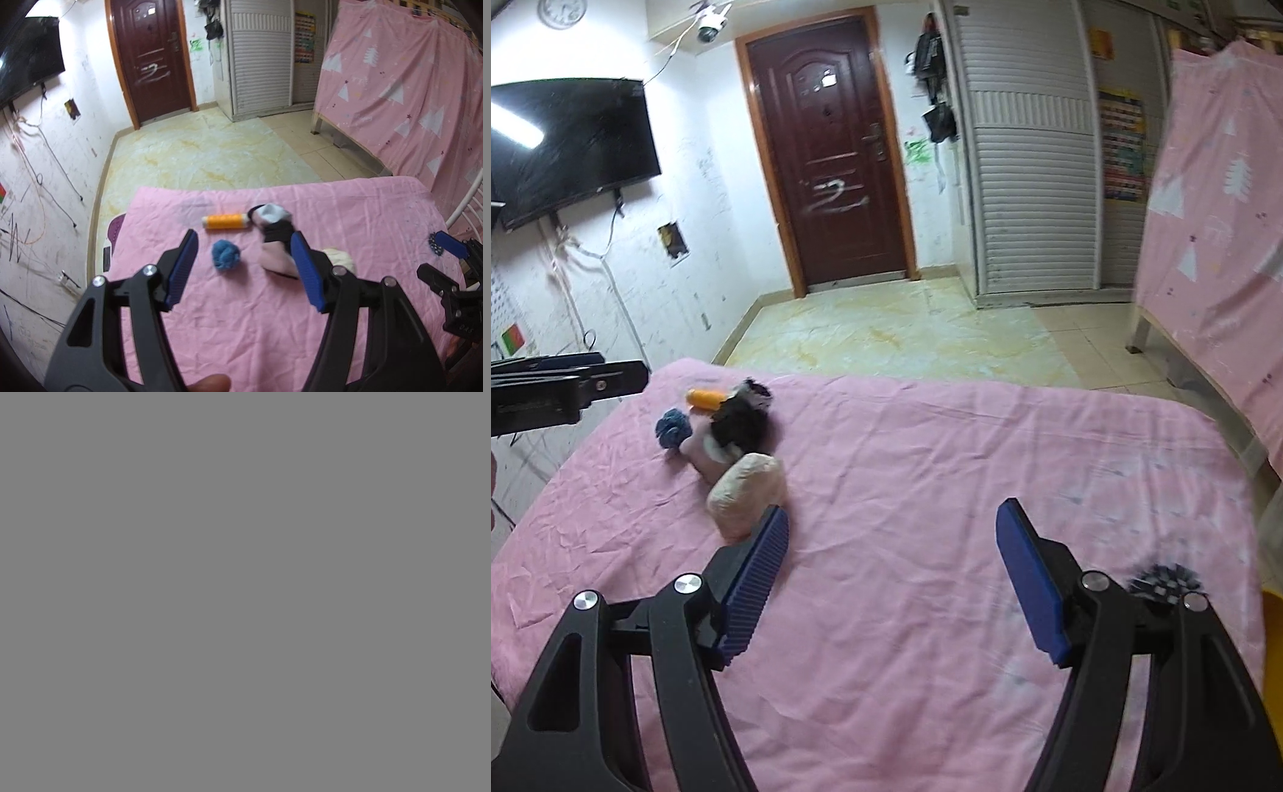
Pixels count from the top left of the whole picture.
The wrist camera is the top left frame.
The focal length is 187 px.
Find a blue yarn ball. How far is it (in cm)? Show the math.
Position in the image: (225, 255)
Opposite edges: (211, 257), (240, 251)
Size in pixels = sqrt((240 - 211)^2 + (257 - 251)^2) = 30 px
Real size ≈ 3.1 cm
Distance from the camera = focal length * real size / size in pixels = 187 * 3.1 / 30 = 19.3 cm
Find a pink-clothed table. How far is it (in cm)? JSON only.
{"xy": [256, 326], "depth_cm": 15.3}
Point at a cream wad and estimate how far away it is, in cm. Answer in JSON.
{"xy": [340, 259], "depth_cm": 16.0}
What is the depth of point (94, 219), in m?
1.070
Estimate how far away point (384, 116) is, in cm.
99.5
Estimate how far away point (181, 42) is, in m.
1.571
